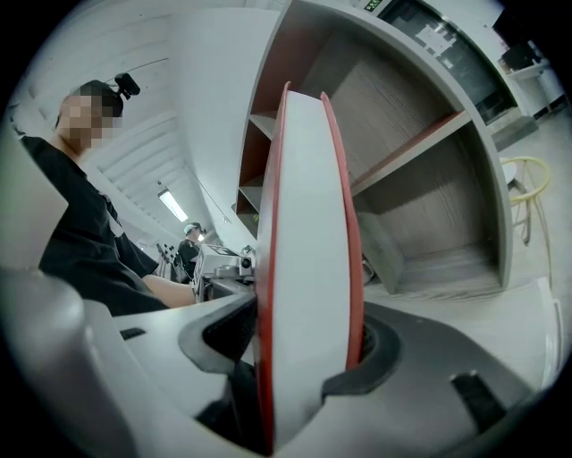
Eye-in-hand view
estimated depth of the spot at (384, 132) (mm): 204
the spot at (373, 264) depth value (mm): 269
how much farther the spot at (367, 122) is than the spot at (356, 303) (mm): 150
